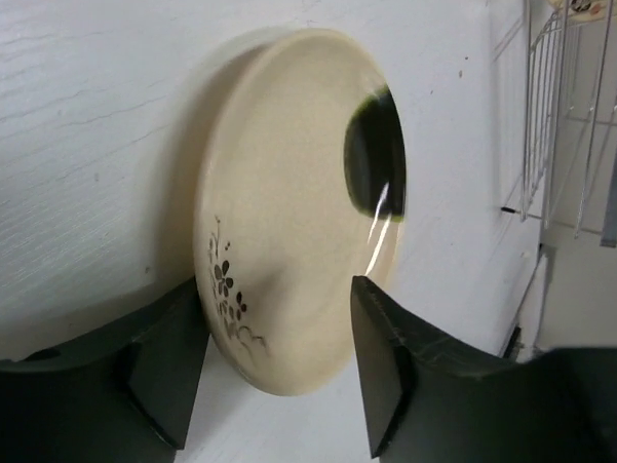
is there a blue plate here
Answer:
no
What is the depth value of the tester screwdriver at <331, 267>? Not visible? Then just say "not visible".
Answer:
not visible
